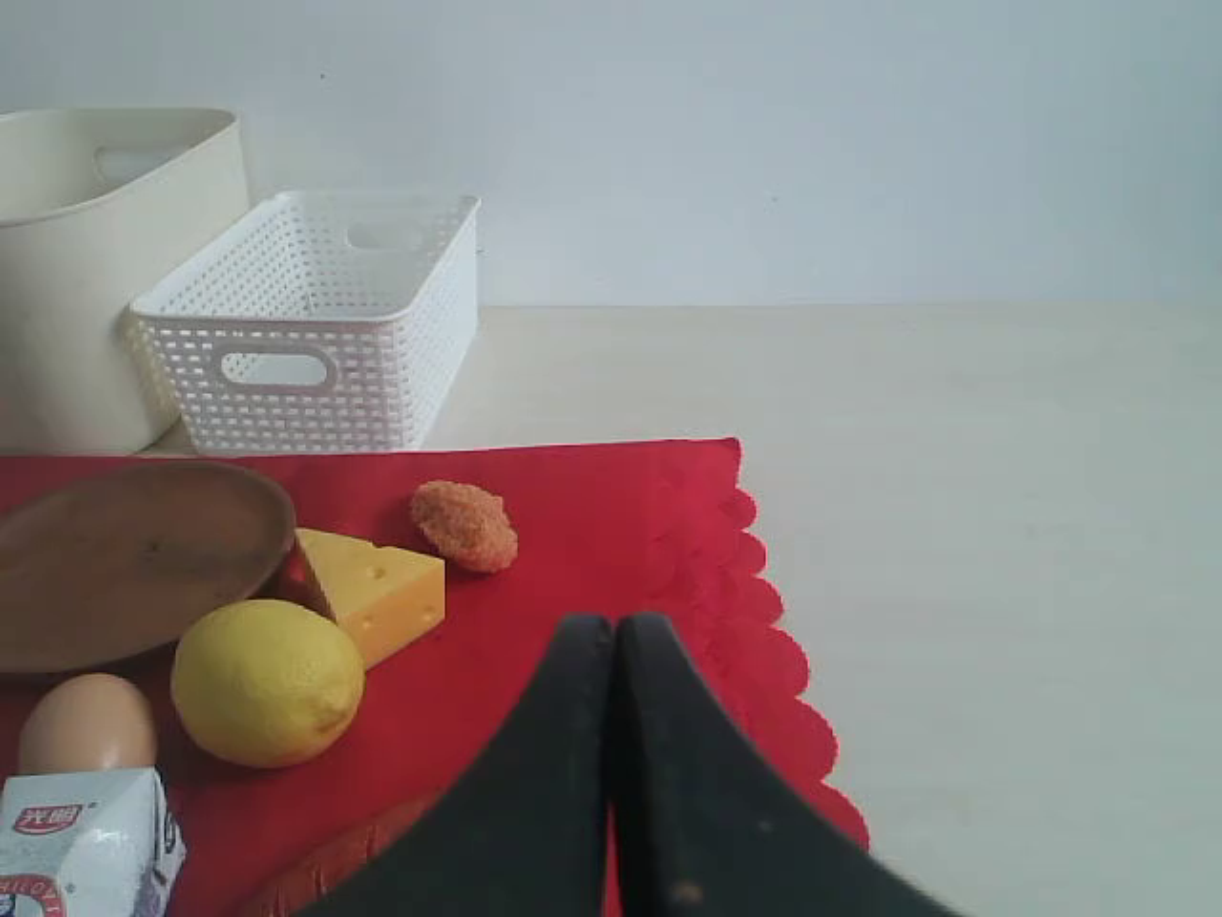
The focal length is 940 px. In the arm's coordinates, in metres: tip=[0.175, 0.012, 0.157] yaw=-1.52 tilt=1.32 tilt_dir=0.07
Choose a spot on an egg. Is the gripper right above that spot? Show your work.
Egg: at (90, 725)
Spot straight below the gripper: below the picture
Offset right in the picture ≈ -0.175 m
Offset up in the picture ≈ 0.120 m
Picture right, in the arm's axes = (cos(yaw), sin(yaw)) = (cos(-1.52), sin(-1.52)) = (0.051, -0.999)
Picture up, in the arm's axes = (-sin(yaw), cos(yaw)) = (0.999, 0.051)
Move = offset right * picture right + offset up * picture up = -0.175 * (0.051, -0.999) + 0.120 * (0.999, 0.051) = (0.111, 0.181) m
Target = tip + move = (0.175, 0.012) + (0.111, 0.181) = (0.286, 0.193) m
Length of the move = sqrt(0.111^2 + 0.181^2) = 0.212 m
Lined up (within 0.02 m)? 0.212 >= 0.02, so no
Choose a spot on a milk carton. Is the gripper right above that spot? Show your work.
Milk carton: at (90, 845)
Spot straight below the gripper: below the picture
Offset right in the picture ≈ -0.147 m
Offset up in the picture ≈ 0.069 m
Picture right, in the arm's axes = (cos(yaw), sin(yaw)) = (cos(-1.52), sin(-1.52)) = (0.051, -0.999)
Picture up, in the arm's axes = (-sin(yaw), cos(yaw)) = (0.999, 0.051)
Move = offset right * picture right + offset up * picture up = -0.147 * (0.051, -0.999) + 0.069 * (0.999, 0.051) = (0.061, 0.150) m
Target = tip + move = (0.175, 0.012) + (0.061, 0.150) = (0.236, 0.162) m
Length of the move = sqrt(0.061^2 + 0.150^2) = 0.162 m
Lined up (within 0.02 m)? 0.162 >= 0.02, so no
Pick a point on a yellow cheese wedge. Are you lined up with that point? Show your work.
Yellow cheese wedge: at (384, 593)
Spot straight below the gripper: below the picture
Offset right in the picture ≈ -0.094 m
Offset up in the picture ≈ 0.187 m
Picture right, in the arm's axes = (cos(yaw), sin(yaw)) = (cos(-1.52), sin(-1.52)) = (0.051, -0.999)
Picture up, in the arm's axes = (-sin(yaw), cos(yaw)) = (0.999, 0.051)
Move = offset right * picture right + offset up * picture up = -0.094 * (0.051, -0.999) + 0.187 * (0.999, 0.051) = (0.182, 0.103) m
Target = tip + move = (0.175, 0.012) + (0.182, 0.103) = (0.357, 0.115) m
Length of the move = sqrt(0.182^2 + 0.103^2) = 0.209 m
Lined up (within 0.02 m)? 0.209 >= 0.02, so no
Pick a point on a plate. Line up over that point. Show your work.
Plate: at (125, 554)
Spot straight below the gripper: below the picture
Offset right in the picture ≈ -0.227 m
Offset up in the picture ≈ 0.243 m
Picture right, in the arm's axes = (cos(yaw), sin(yaw)) = (cos(-1.52), sin(-1.52)) = (0.051, -0.999)
Picture up, in the arm's axes = (-sin(yaw), cos(yaw)) = (0.999, 0.051)
Move = offset right * picture right + offset up * picture up = -0.227 * (0.051, -0.999) + 0.243 * (0.999, 0.051) = (0.231, 0.239) m
Target = tip + move = (0.175, 0.012) + (0.231, 0.239) = (0.406, 0.251) m
Length of the move = sqrt(0.231^2 + 0.239^2) = 0.332 m
Already lined up (within 0.02 m)? 0.332 >= 0.02, so no
